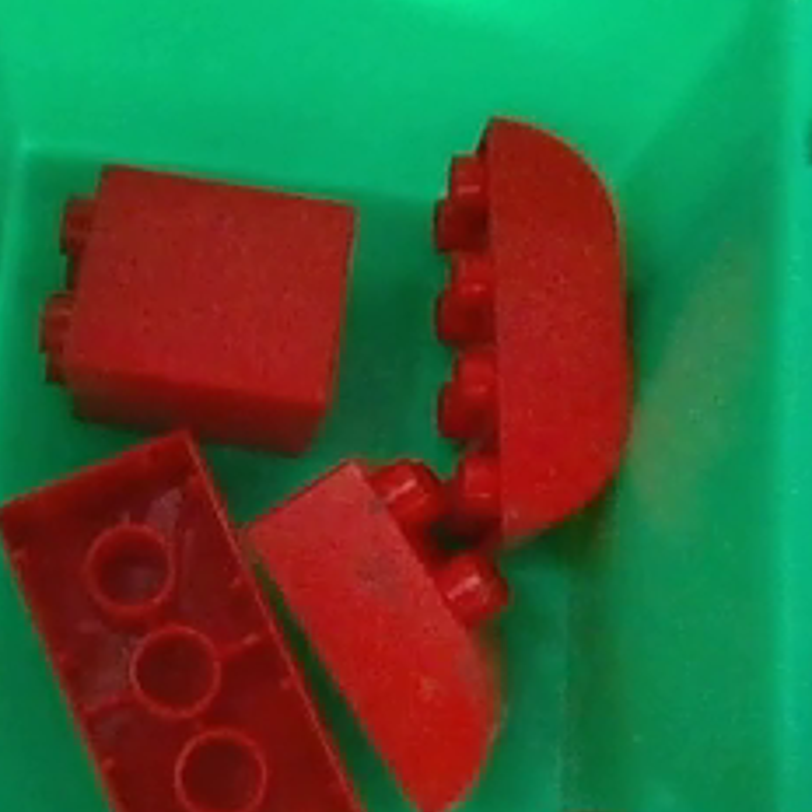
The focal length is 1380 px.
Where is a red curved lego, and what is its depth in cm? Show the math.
Position in the image: (386, 614)
Edge pixels: (323, 480), (490, 743)
Span in pixels = √((490 − 323)² + (743 − 480)²) = 312 px
Actual span ≈ 4.2 cm
Depth = focal length × actual span ÷ span in pixels = 1380 × 4.2 ÷ 312 = 18.6 cm
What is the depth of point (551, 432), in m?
0.192
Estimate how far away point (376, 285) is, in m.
0.231
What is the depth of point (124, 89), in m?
0.207
